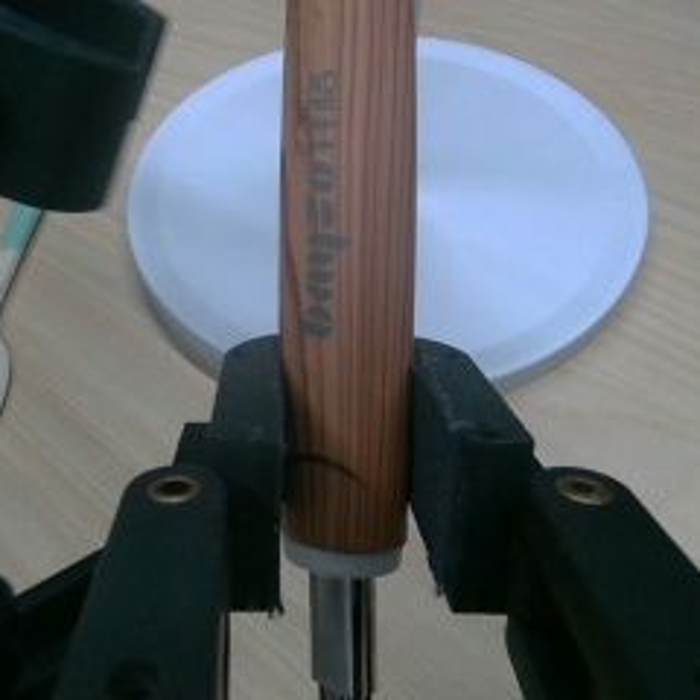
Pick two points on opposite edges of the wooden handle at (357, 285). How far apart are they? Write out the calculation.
Physical span ≈ 1.8 cm
Edges: (281, 285), (412, 285)
Apparent span = 412 - 281 = 131 px
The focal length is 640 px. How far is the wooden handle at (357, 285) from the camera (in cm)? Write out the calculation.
Depth = focal length * physical span / apparent span = 640 * 1.8 / 131 = 8.8 cm
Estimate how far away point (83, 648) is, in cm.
4.8
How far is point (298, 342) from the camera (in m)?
0.085
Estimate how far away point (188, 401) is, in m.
0.223
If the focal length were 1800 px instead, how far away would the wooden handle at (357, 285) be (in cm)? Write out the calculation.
Depth = focal length * physical span / apparent span = 1800 * 1.8 / 131 = 24.7 cm
